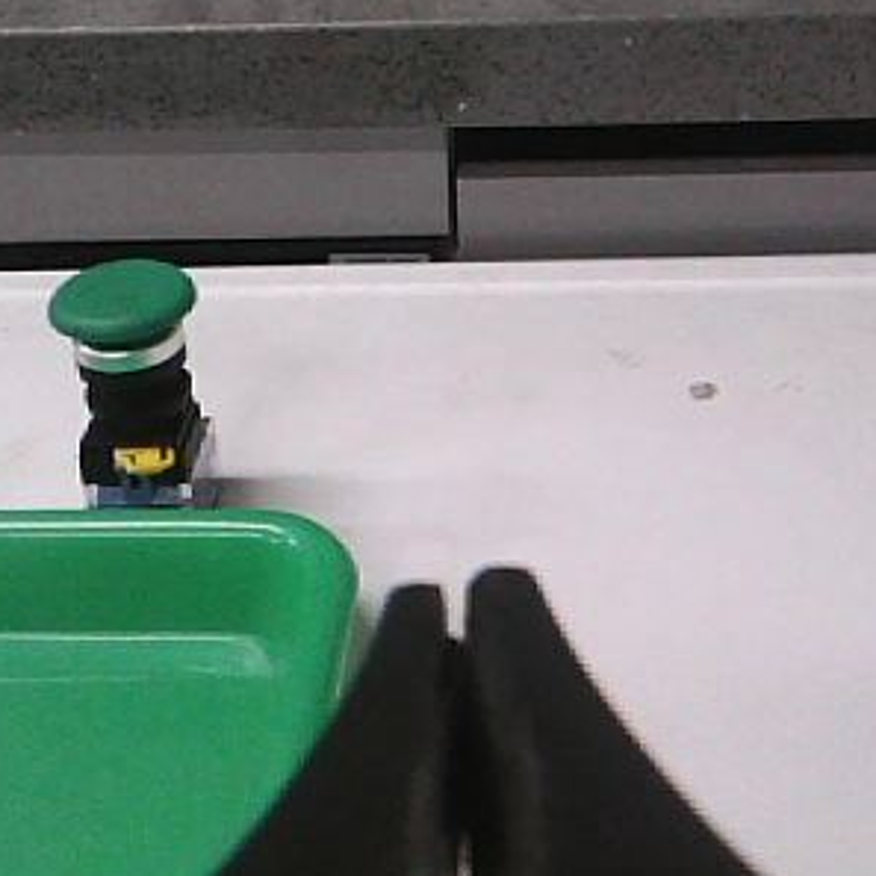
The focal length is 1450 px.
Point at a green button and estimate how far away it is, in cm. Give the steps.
Pixel: (119, 302)
Edge pixels: (51, 303), (193, 303)
Size in the image = 193 - 51 = 142 px
Real size ≈ 3.6 cm
Distance = focal length * real size / size in the image = 1450 * 3.6 / 142 = 36.8 cm
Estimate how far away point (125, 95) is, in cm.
51.7
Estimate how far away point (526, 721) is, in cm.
8.8
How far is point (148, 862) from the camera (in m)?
0.31
